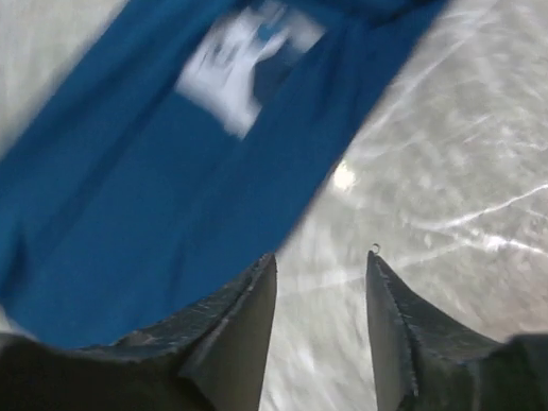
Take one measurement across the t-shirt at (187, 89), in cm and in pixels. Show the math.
Physical span ~ 25.0 cm
Endpoints: (109, 26), (315, 193)
Span in the image = sqrt((315 - 109)**2 + (193 - 26)**2) = 265 px
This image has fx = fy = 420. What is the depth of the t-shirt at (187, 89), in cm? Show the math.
Depth = focal length * physical span / span in the image = 420 * 25.0 / 265 = 39.6 cm
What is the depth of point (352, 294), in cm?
35.3
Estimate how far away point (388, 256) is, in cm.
35.4
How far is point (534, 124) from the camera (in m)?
0.358
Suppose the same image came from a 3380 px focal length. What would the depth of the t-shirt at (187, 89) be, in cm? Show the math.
Depth = focal length * physical span / span in the image = 3380 * 25.0 / 265 = 318.9 cm
